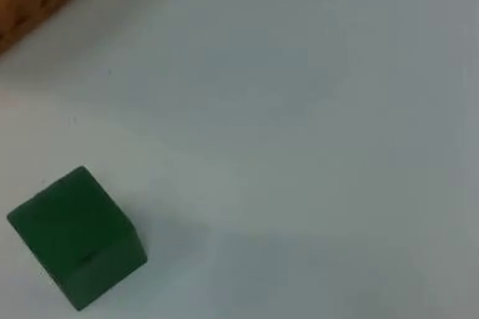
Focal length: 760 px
To fit around the green cube, the fingers should spread 5 cm.
The green cube has a depth from the camera of 39 cm.
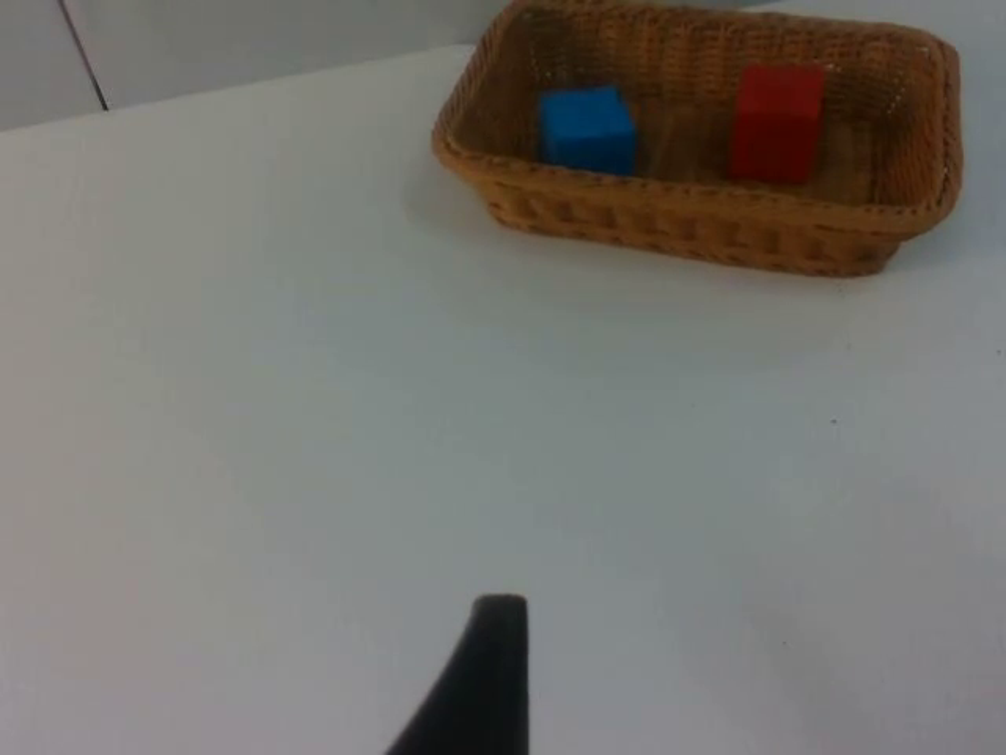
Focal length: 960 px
To fit around the red cube @ (777,125), the fingers should spread 5 cm.
The red cube @ (777,125) has a depth from the camera of 57 cm.
